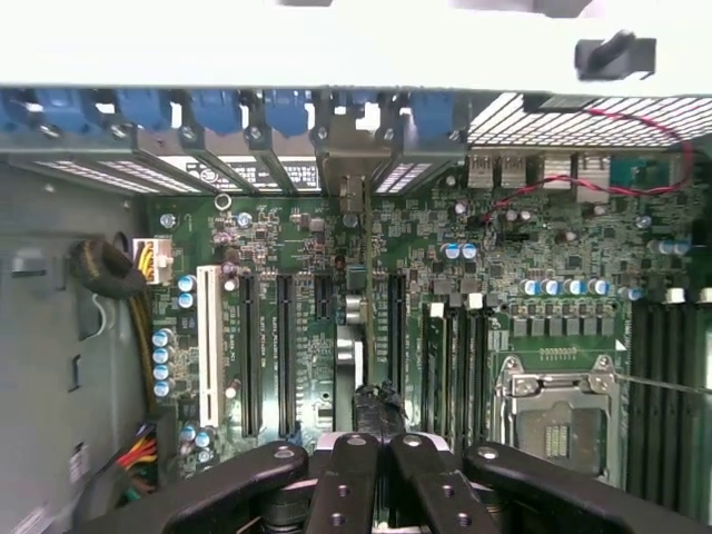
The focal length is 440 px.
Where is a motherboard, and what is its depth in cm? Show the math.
Pixel: (487, 312)
Edge pixels: (153, 313), (630, 323)
Apparent size = √((630 - 153)² + (323 - 313)²) = 477 px
Real size ≈ 27.3 cm
Depth = focal length × real size / apparent size = 440 × 27.3 / 477 = 25.2 cm
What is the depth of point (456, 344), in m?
0.248
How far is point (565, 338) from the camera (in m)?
0.253
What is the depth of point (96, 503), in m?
0.181
